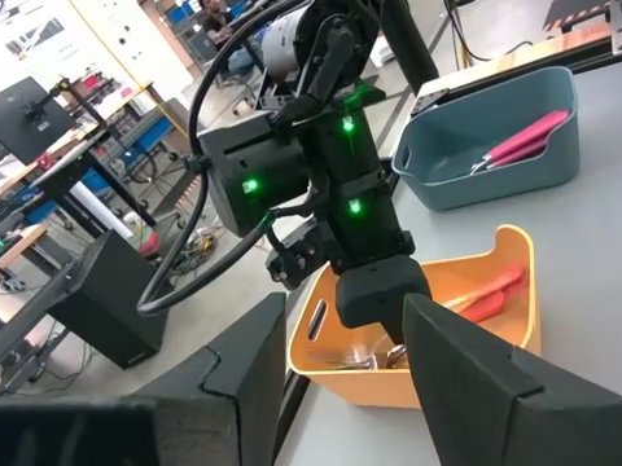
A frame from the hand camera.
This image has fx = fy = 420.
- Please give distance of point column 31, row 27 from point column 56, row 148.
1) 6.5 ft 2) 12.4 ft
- 1) 6.5 ft
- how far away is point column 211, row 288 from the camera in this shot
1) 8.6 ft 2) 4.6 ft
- 1) 8.6 ft
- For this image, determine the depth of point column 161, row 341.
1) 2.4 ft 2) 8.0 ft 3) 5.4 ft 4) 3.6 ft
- 2) 8.0 ft
